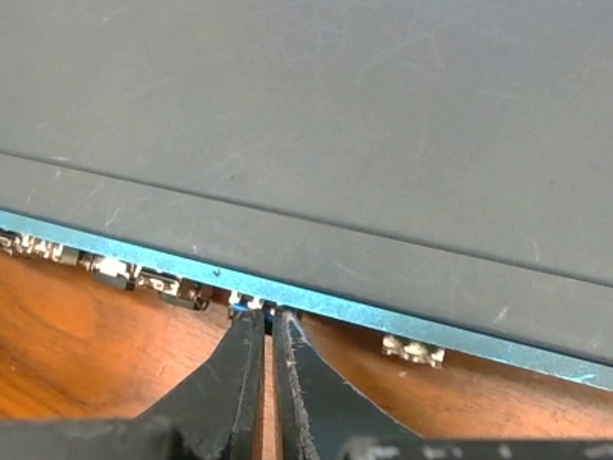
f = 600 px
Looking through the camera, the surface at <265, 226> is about 14.3 centimetres away.
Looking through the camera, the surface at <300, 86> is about 14.9 centimetres away.
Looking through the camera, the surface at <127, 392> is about 18.8 centimetres away.
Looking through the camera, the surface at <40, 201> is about 15.9 centimetres away.
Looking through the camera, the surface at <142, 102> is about 15.8 centimetres away.
